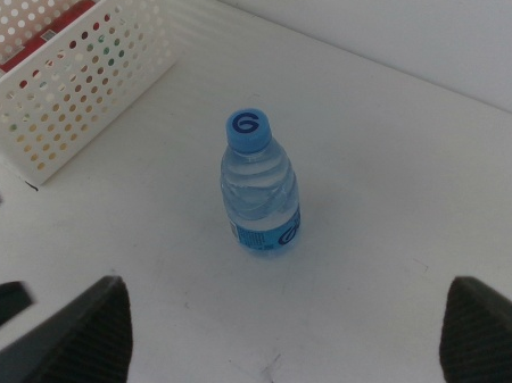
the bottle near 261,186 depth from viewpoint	38.6 cm
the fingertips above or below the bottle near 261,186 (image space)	below
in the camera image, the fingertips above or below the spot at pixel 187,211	below
